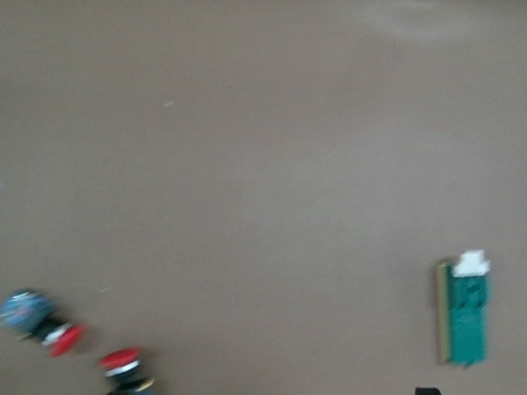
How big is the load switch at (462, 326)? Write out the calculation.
Physical size ≈ 13.4 cm
Edges: (462, 254), (462, 366)
Size in pixels = 366 - 254 = 112 px
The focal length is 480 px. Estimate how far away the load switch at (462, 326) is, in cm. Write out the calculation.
Depth = focal length * physical size / size in pixels = 480 * 13.4 / 112 = 57.4 cm
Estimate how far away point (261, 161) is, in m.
0.570
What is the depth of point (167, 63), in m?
0.561
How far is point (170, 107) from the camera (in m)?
0.558
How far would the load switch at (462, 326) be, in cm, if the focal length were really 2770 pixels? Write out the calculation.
Depth = focal length * physical size / size in pixels = 2770 * 13.4 / 112 = 331.4 cm
